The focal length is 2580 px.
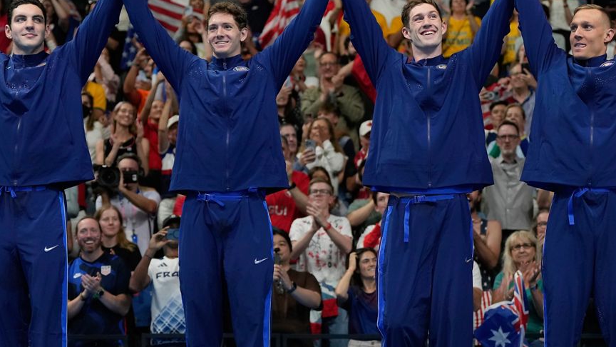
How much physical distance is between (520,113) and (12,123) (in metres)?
8.97

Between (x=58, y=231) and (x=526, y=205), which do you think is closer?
(x=58, y=231)

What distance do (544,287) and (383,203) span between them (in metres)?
6.67

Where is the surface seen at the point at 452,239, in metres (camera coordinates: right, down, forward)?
(0.73, 0.34, 13.14)

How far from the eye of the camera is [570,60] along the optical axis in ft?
44.5

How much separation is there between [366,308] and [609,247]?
5.47 meters

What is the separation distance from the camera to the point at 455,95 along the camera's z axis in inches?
532

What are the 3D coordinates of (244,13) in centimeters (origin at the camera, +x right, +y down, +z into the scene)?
(-35, -87, 1413)

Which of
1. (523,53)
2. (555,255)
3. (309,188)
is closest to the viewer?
(555,255)

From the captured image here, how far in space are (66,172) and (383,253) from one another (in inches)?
67.1

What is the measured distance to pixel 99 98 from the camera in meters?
25.0

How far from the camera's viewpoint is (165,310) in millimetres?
18165

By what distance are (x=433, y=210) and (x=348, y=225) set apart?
22.6ft

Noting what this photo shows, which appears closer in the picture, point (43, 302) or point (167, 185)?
point (43, 302)

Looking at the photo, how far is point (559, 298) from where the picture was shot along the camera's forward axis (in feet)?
42.4

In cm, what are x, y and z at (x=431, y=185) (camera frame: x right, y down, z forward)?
(63, 6, 1325)

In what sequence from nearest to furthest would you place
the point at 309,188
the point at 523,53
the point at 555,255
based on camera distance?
the point at 555,255 < the point at 309,188 < the point at 523,53

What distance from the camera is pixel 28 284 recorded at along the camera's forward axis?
13.4 m

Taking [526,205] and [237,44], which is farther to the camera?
[526,205]

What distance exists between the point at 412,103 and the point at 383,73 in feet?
1.52

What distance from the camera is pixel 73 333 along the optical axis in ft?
58.8

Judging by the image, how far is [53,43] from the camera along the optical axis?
2714cm

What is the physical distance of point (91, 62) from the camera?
14.0 m
